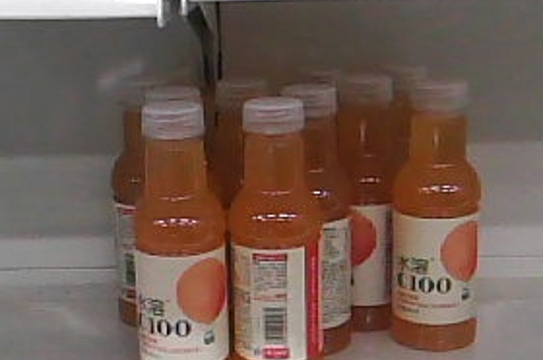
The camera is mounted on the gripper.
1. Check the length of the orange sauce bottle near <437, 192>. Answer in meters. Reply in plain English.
Physically, the orange sauce bottle near <437, 192> is about 0.196 m in length.
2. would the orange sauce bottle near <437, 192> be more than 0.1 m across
nope
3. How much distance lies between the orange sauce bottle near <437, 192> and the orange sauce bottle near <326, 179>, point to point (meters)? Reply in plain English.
Going straight from the orange sauce bottle near <437, 192> to the orange sauce bottle near <326, 179> covers 0.082 m.
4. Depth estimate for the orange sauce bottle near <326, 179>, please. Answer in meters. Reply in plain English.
Looking through the camera, the orange sauce bottle near <326, 179> is about 0.671 m away.
